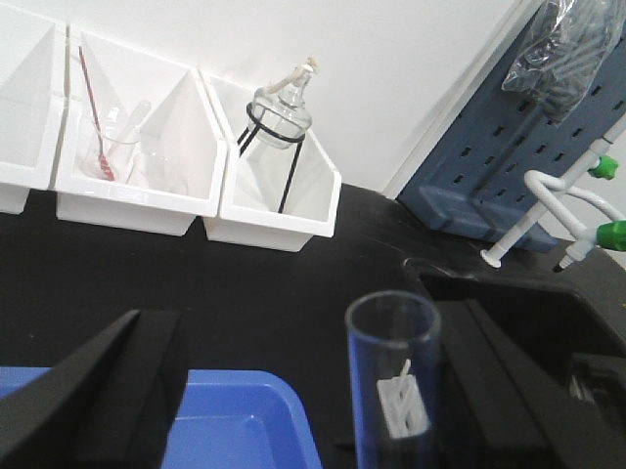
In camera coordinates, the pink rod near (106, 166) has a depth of 538 millimetres.
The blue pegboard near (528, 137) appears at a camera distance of 911 millimetres.
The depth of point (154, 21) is 583 millimetres.
